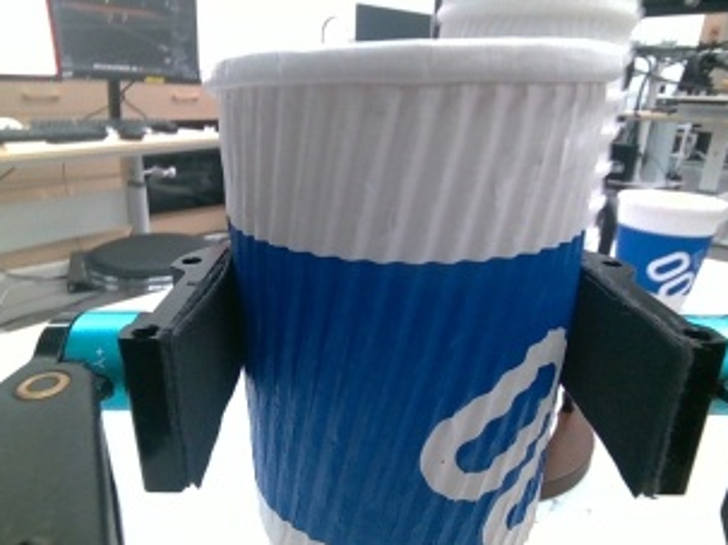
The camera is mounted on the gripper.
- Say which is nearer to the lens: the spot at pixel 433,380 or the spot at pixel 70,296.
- The spot at pixel 433,380 is the nearer one.
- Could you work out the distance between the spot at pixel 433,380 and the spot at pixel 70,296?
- I'd say 2.20 m.
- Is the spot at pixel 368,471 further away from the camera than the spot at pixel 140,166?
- no
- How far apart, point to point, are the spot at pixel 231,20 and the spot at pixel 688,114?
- ~2.48 m
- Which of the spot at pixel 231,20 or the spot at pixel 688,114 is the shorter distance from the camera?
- The spot at pixel 688,114 is nearer the lens.
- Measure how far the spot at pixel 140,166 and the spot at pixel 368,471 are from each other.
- Around 2.01 m, point to point.
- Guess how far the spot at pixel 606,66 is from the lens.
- Depth: 0.06 m.
